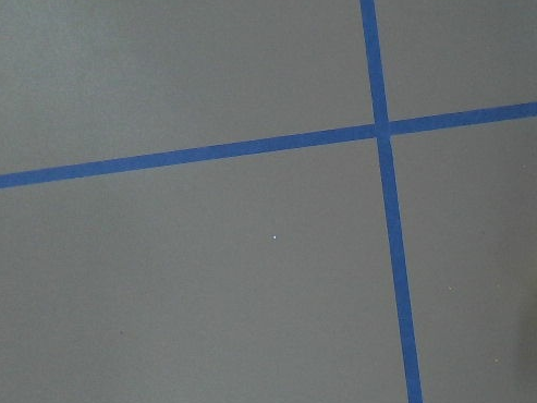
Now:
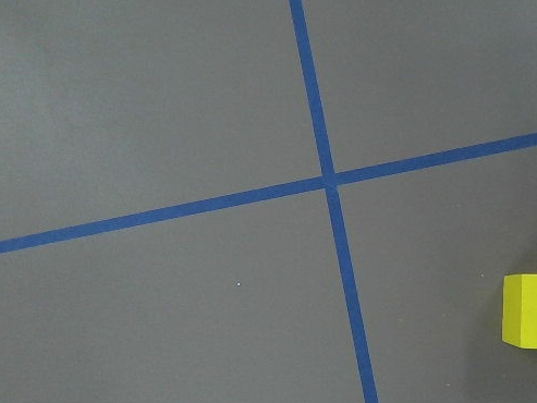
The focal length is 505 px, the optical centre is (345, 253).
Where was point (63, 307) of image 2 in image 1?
[81, 250]
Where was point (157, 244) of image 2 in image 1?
[187, 187]
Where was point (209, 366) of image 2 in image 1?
[239, 324]
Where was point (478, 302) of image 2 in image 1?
[536, 274]
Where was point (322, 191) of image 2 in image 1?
[374, 140]
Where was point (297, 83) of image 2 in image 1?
[353, 16]
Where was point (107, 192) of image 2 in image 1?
[134, 126]
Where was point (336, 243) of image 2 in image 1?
[384, 199]
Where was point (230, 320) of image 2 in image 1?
[264, 276]
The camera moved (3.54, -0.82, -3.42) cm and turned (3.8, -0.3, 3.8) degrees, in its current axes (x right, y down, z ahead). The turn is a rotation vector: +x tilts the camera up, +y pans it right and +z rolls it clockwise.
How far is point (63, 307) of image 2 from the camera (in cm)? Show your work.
In image 1: (81, 250)
Lens distortion: small
With the camera's turn undone = (81, 250) rotated by (-3.8, 0.3, -3.8) degrees = (85, 301)
Parallax in x = 85 - 63 = 22 px
Pixels from centre = 85 - 345 = -260 px
Depth = (focal length * move right - pixels from centre * move ahead) / parallax = (505 * 3.54 - (-260) * (-3.42)) / 22 = (1787.7 - 889.2) / 22 = 898.5 / 22 = 40.8 cm
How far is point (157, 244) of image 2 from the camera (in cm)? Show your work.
In image 1: (187, 187)
Lens distortion: small
With the camera's turn undone = (187, 187) rotated by (-3.8, 0.3, -3.8) degrees = (188, 231)
Parallax in x = 188 - 157 = 31 px
Pixels from centre = 188 - 345 = -157 px
Depth = (focal length * move right - pixels from centre * move ahead) / parallax = (505 * 3.54 - (-157) * (-3.42)) / 31 = (1787.7 - 536.94) / 31 = 1250.76 / 31 = 40.3 cm
